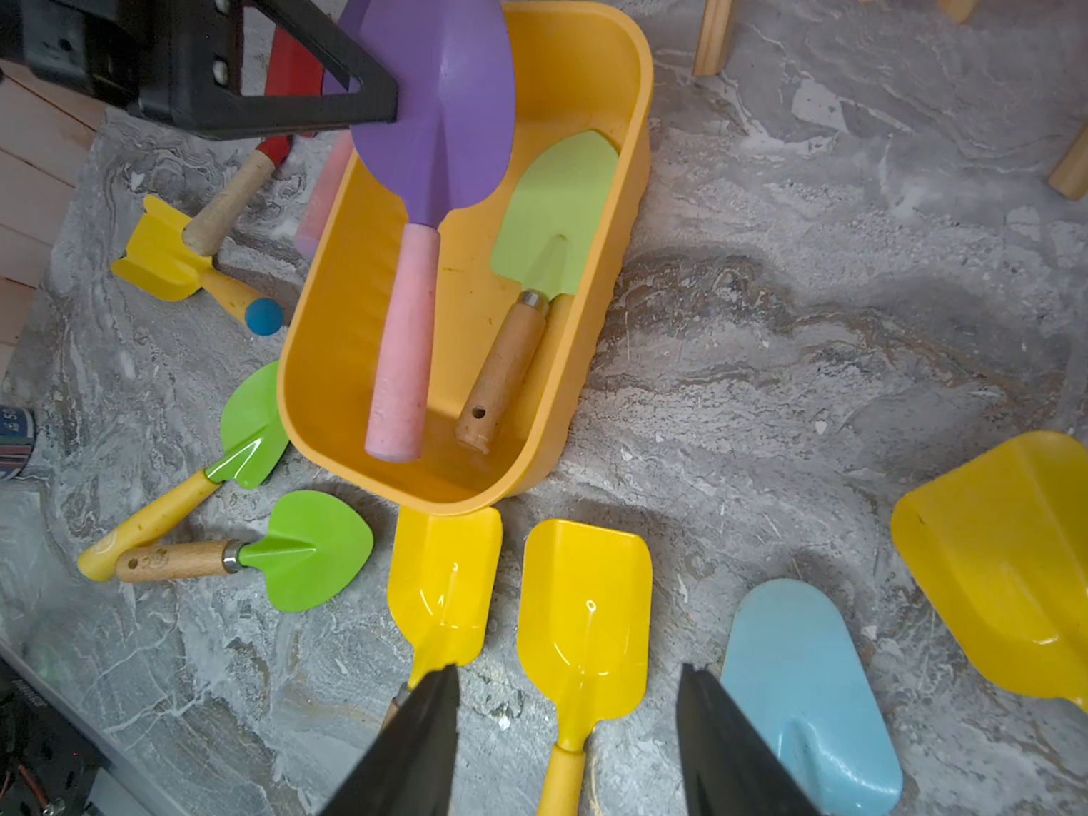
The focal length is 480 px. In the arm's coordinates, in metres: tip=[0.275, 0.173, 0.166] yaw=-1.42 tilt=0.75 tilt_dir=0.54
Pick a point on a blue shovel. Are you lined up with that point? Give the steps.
Blue shovel: at (802, 691)
Going straight down, the gripper lands at: (678, 602)
Gap right in the picture: about 0.053 m
Gap up in the picture: about -0.031 m
Picture right, in the arm's axes = (cos(yaw), sin(yaw)) = (cos(-1.42), sin(-1.42)) = (0.150, -0.989)
Picture up, in the arm's axes = (-sin(yaw), cos(yaw)) = (0.989, 0.150)
Move = gap right * picture right + gap up * picture up = 0.053 * (0.150, -0.989) + (-0.031) * (0.989, 0.150) = (-0.023, -0.057) m
Goal = tip + move = (0.275, 0.173) + (-0.023, -0.057) = (0.252, 0.116) m
Distance to move = sqrt((-0.023)^2 + (-0.057)^2) = 0.061 m
Lined up (within 0.02 m)? 0.061 >= 0.02, so no
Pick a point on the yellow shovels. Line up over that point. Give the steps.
Yellow shovels: at (585, 615)
Going straight down, the gripper lands at: (678, 602)
Gap right in the picture: about -0.047 m
Gap up in the picture: about -0.007 m
Picture right, in the arm's axes = (cos(yaw), sin(yaw)) = (cos(-1.42), sin(-1.42)) = (0.150, -0.989)
Picture up, in the arm's axes = (-sin(yaw), cos(yaw)) = (0.989, 0.150)
Move = gap right * picture right + gap up * picture up = -0.047 * (0.150, -0.989) + (-0.007) * (0.989, 0.150) = (-0.014, 0.045) m
Goal = tip + move = (0.275, 0.173) + (-0.014, 0.045) = (0.261, 0.218) m
Distance to move = sqrt((-0.014)^2 + 0.045^2) = 0.047 m
Lined up to begin with (within 0.02 m)? 0.047 >= 0.02, so no
